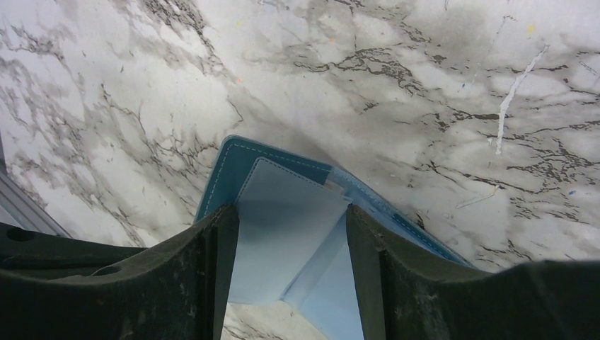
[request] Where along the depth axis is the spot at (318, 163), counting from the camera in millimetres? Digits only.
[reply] 158
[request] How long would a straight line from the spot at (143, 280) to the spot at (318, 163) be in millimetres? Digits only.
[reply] 107
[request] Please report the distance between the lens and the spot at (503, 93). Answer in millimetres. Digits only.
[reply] 123
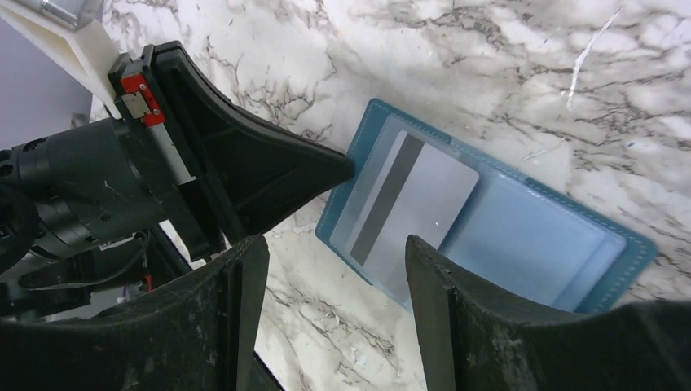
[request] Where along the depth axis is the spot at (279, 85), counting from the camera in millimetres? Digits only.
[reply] 270
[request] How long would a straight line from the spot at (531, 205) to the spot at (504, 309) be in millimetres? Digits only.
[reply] 121
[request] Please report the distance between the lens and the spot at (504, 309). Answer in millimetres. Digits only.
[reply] 69
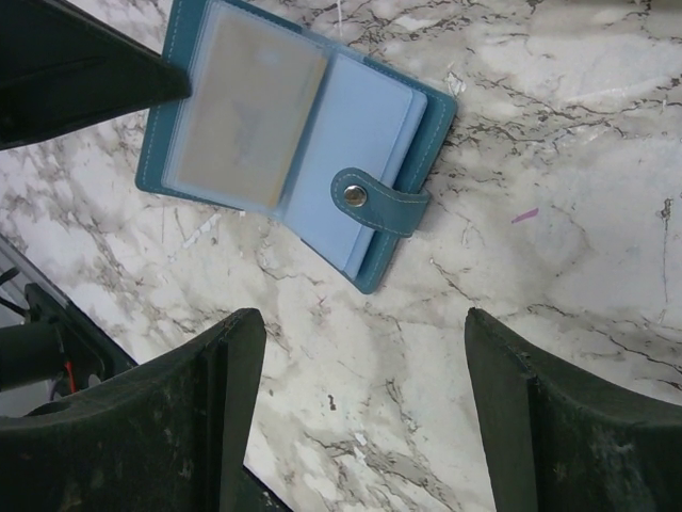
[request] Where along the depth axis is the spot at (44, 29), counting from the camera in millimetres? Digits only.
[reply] 190
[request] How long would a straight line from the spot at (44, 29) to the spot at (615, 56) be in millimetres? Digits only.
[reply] 217
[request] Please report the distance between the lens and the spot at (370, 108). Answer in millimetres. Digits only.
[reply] 214
